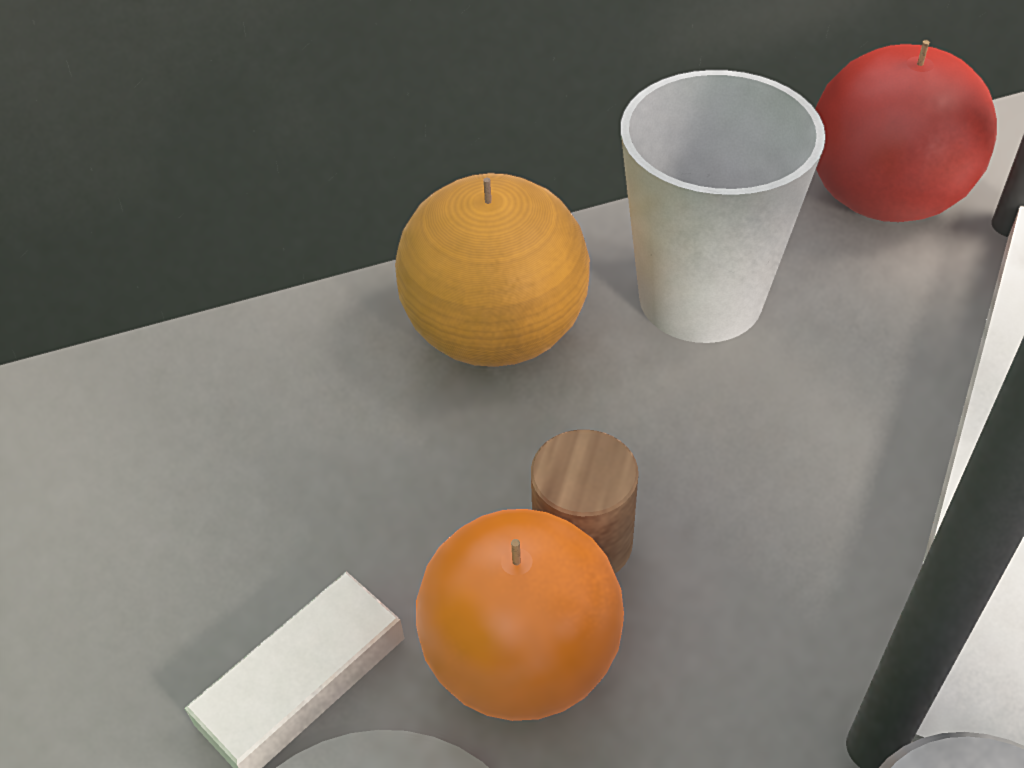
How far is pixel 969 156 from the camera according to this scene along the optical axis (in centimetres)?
46.6

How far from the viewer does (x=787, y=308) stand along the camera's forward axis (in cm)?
47.9

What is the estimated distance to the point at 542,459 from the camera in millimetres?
379

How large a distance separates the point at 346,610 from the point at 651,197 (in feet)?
0.588

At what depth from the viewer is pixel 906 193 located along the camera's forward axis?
0.473 metres

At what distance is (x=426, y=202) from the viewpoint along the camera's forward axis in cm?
43.8

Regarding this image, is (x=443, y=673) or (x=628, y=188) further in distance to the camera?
(x=628, y=188)

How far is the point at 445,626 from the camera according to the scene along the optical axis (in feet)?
1.095

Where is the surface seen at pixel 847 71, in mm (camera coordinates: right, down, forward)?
(141, -132, 485)

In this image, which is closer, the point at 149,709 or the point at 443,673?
the point at 443,673

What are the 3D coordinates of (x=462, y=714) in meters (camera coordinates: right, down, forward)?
(-0.016, 0.105, 0.367)

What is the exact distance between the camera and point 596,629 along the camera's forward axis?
334mm

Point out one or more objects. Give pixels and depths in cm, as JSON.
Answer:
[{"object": "block", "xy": [295, 674], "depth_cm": 36.2}, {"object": "cup", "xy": [708, 231], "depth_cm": 41.2}]

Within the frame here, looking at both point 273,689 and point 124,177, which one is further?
point 124,177

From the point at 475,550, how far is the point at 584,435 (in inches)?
2.58

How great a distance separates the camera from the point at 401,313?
0.485 m

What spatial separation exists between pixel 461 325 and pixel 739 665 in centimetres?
15.3

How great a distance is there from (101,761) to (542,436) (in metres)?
0.188
